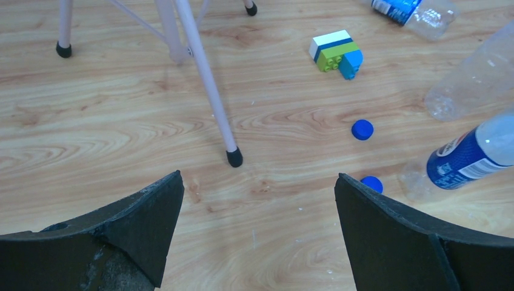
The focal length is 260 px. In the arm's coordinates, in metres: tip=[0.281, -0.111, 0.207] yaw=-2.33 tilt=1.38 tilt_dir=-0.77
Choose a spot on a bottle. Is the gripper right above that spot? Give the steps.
Bottle: at (475, 156)
Where the gripper would land: (248, 236)
Gap right in the image ≈ 0.209 m
Gap up in the image ≈ 0.055 m
Image right, in the arm's axes = (cos(yaw), sin(yaw)) = (cos(-2.33), sin(-2.33)) = (-0.688, -0.725)
Image up, in the arm's axes = (-sin(yaw), cos(yaw)) = (0.725, -0.688)
Move = gap right · image right + gap up · image up = 0.209 · (-0.688, -0.725) + 0.055 · (0.725, -0.688) = (-0.104, -0.189) m
Target = tip + move = (0.281, -0.111) + (-0.104, -0.189) = (0.177, -0.300) m
Length of the move = √((-0.104)² + (-0.189)²) = 0.216 m
Lined up (within 0.02 m)? 0.216 ≥ 0.02, so no
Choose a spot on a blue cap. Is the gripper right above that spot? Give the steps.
Blue cap: at (363, 127)
Where the gripper would land: (248, 236)
Gap right in the image ≈ 0.165 m
Gap up in the image ≈ 0.156 m
Image right, in the arm's axes = (cos(yaw), sin(yaw)) = (cos(-2.33), sin(-2.33)) = (-0.688, -0.725)
Image up, in the arm's axes = (-sin(yaw), cos(yaw)) = (0.725, -0.688)
Move = gap right · image right + gap up · image up = 0.165 · (-0.688, -0.725) + 0.156 · (0.725, -0.688) = (0.000, -0.227) m
Target = tip + move = (0.281, -0.111) + (0.000, -0.227) = (0.281, -0.338) m
Length of the move = √(0.000² + (-0.227)²) = 0.227 m
Lined up (within 0.02 m)? 0.227 ≥ 0.02, so no
